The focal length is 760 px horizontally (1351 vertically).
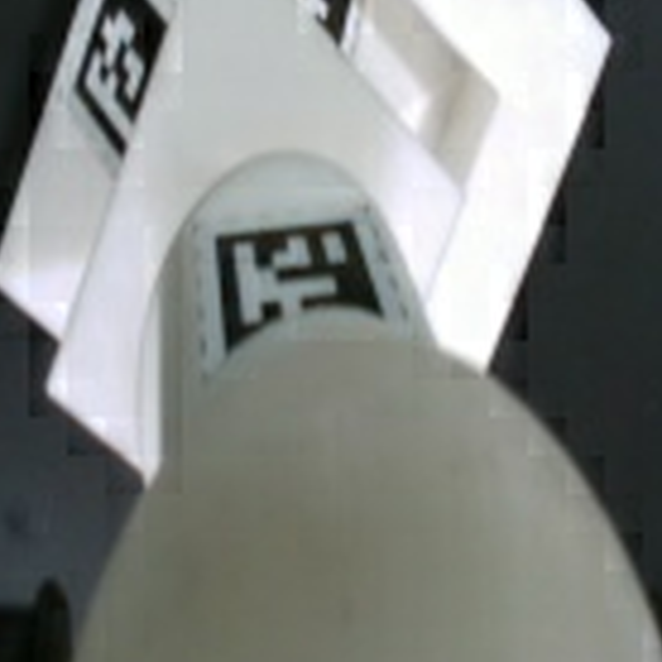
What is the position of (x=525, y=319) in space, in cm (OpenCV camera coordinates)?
(5.7, -0.2, 22.4)

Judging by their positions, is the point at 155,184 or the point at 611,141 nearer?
the point at 155,184

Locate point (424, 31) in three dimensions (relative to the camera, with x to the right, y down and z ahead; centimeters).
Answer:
(2.4, -4.3, 19.0)

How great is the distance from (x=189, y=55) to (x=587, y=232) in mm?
138

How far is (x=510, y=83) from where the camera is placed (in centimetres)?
17.9

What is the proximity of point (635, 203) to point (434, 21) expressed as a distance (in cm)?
8.4

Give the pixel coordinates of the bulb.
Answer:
(362, 520)

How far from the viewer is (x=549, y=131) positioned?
18.3 cm

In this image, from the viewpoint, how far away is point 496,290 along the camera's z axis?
188 millimetres

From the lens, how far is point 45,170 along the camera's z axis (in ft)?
0.579

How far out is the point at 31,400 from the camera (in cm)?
19.8

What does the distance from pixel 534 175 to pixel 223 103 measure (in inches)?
3.42

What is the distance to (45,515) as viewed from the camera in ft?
0.671

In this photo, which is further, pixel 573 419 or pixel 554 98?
pixel 573 419

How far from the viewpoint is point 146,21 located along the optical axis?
16.8 cm

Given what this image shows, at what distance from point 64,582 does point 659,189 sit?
182 mm

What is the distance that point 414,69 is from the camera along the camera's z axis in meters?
0.191
